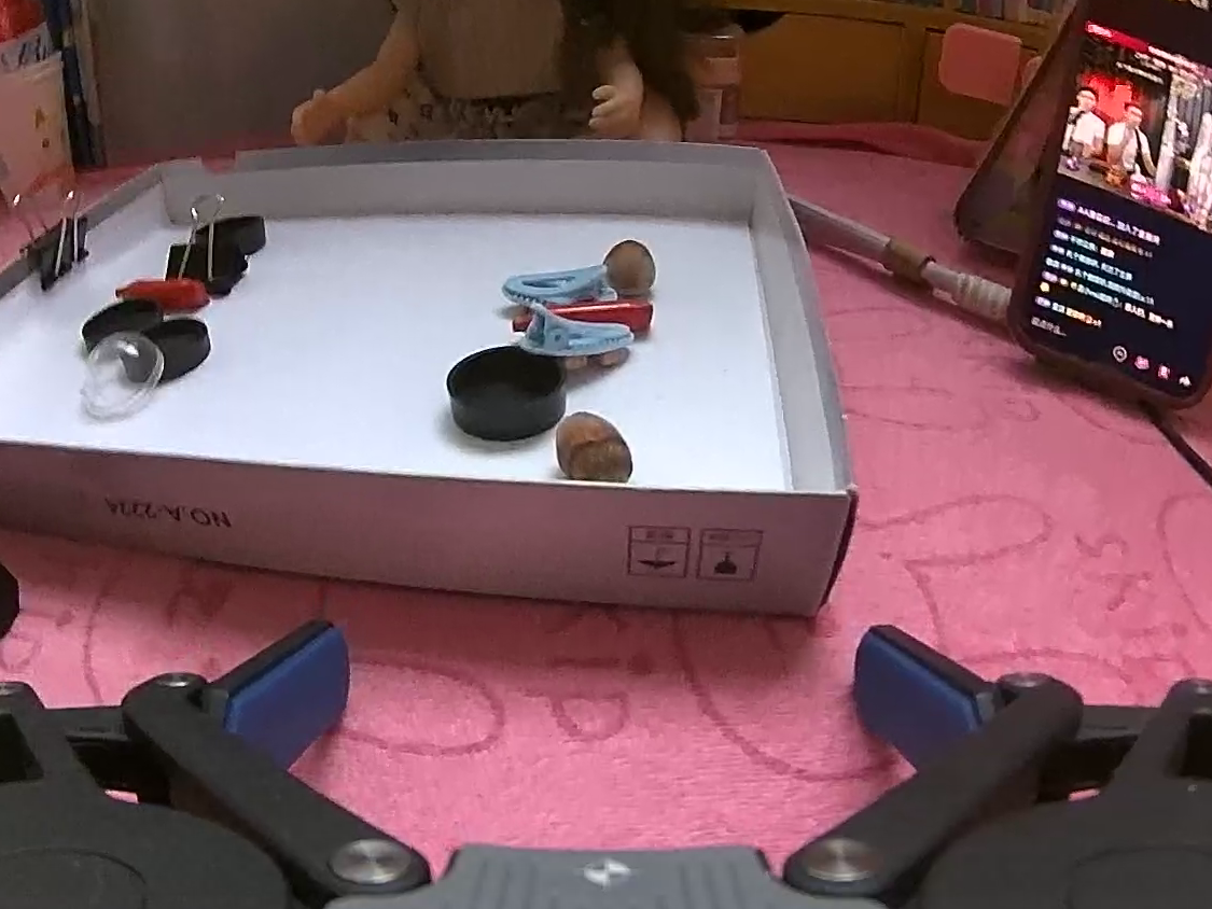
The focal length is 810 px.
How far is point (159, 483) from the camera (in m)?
0.162
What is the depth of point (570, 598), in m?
0.171
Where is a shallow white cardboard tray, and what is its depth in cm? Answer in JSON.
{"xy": [361, 543], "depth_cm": 16.7}
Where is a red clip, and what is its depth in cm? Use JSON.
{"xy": [591, 312], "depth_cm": 26.0}
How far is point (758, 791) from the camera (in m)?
0.138
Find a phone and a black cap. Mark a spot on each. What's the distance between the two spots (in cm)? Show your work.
Phone: at (1134, 172), depth ~ 22.3 cm
Black cap: at (507, 391), depth ~ 22.0 cm
Difference across the image ~ 22.3 cm
Depth difference = 22.3 - 22.0 = 0.3 cm
Total distance = sqrt(difference across the image**2 + depth difference**2) = sqrt(22.3**2 + 0.3**2) = 22.3 cm
